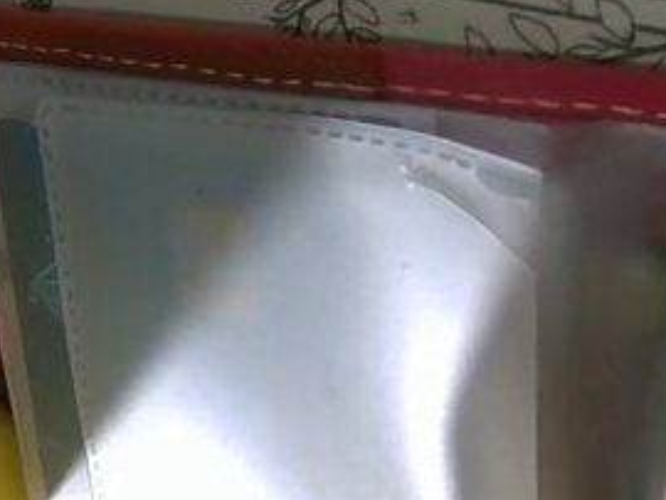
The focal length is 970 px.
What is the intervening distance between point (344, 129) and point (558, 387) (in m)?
0.029

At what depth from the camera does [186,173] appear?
0.096 metres

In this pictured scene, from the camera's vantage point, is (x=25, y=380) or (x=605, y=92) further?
(x=25, y=380)

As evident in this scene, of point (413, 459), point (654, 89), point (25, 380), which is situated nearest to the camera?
point (654, 89)

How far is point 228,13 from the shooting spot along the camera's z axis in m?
0.089

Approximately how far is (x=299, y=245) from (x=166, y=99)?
0.062 feet

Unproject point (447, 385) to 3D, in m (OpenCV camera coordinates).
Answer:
(0.011, 0.013, 0.090)

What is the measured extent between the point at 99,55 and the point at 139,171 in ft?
0.039

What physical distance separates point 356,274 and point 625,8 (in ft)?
0.110

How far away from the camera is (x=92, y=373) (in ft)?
0.375

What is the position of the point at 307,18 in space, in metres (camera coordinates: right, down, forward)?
(-0.002, -0.020, 0.085)

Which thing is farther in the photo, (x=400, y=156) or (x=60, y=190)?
(x=60, y=190)

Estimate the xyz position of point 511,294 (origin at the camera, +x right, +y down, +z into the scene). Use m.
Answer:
(0.015, 0.004, 0.083)

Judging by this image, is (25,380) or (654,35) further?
(25,380)

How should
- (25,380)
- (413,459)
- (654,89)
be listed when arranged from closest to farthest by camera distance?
(654,89) → (413,459) → (25,380)

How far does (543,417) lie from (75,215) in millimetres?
55

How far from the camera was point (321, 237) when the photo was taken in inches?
3.56

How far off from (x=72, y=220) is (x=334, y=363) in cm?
3.4

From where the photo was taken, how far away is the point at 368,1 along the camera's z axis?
0.081 m

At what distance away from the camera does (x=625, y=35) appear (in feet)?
0.233

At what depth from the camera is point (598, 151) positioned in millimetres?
74

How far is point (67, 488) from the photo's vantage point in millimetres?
125

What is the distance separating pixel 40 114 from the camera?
103 millimetres
